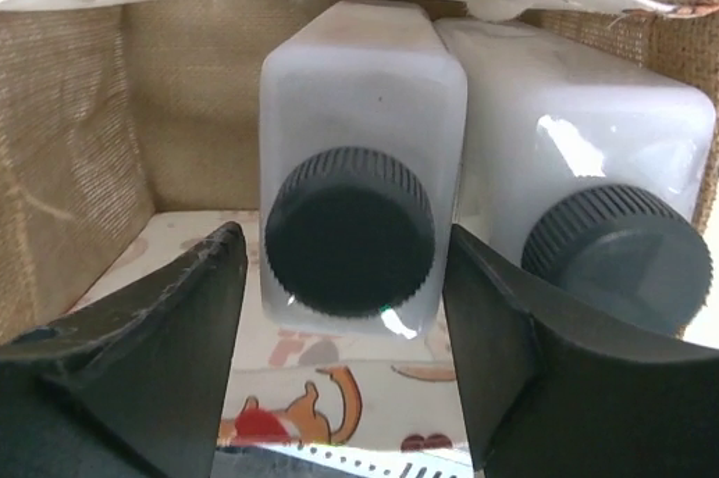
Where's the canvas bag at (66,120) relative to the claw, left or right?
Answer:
The canvas bag at (66,120)? left.
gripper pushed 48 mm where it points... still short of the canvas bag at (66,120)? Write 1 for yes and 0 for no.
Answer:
1
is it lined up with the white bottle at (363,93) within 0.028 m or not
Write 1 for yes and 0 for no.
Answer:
0
